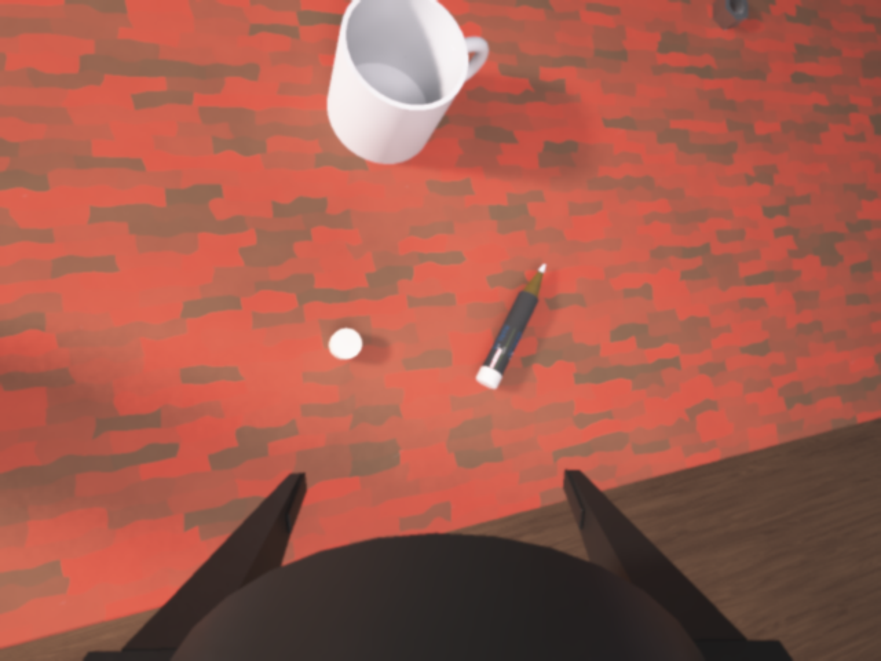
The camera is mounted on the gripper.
Prompt: Advance the TCP 0.2 m along its approach direction: would it remain short of the marker?
Response: yes

Prompt: How far off is the mug from the hand's fingertips? Use a full sentence.
Response: Distance from the claw tips to the mug is estimated at 0.39 m.

Prompt: Sighting down the gripper, is the marker within 0.036 m of that line?
Response: no

Prompt: Align with the cap: left or right? Use a full sentence.
Response: Relative to the gripper, the cap is on the left.

Prompt: lateral delta fingertips to pixel column 267, row 121
Use a full sentence.
Response: The arm's lateral step to align the jaws with pixel column 267, row 121 is 0.13 m left.

Prompt: Is pixel column 460, row 94 less than 0.3 m from the gripper's fingertips?
Response: no

